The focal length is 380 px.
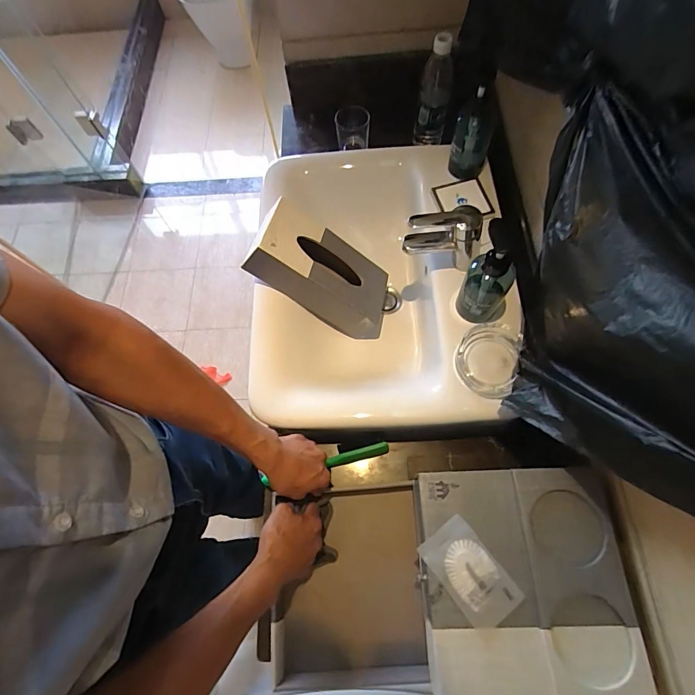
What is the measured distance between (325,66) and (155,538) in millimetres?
951

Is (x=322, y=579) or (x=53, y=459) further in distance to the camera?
(x=322, y=579)

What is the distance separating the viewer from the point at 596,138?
0.40m

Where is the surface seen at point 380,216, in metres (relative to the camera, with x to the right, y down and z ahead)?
(0.067, -0.269, 0.789)

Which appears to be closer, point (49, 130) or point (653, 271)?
point (653, 271)

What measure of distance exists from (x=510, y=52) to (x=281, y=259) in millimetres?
475

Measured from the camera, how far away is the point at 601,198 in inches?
15.32

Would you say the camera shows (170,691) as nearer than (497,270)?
Yes

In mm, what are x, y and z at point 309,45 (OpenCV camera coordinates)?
(-87, -695, 883)

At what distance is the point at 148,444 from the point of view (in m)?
0.39

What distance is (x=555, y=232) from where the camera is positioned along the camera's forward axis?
16.48 inches

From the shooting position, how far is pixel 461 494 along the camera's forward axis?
1.607 feet

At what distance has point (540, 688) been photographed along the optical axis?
407 millimetres

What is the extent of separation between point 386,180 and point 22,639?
0.80 metres

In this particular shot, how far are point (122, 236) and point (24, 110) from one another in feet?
1.84

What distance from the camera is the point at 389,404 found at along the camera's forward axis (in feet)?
1.94

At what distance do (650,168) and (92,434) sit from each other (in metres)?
0.52

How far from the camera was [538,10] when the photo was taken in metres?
0.50

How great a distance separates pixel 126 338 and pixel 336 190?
0.56 metres

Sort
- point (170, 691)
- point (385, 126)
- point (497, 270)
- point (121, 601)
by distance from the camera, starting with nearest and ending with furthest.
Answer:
1. point (121, 601)
2. point (170, 691)
3. point (497, 270)
4. point (385, 126)

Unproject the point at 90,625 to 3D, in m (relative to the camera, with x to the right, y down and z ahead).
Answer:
(-0.178, 0.192, 0.266)

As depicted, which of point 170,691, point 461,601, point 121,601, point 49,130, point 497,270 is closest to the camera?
point 121,601

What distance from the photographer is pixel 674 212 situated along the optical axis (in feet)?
0.98
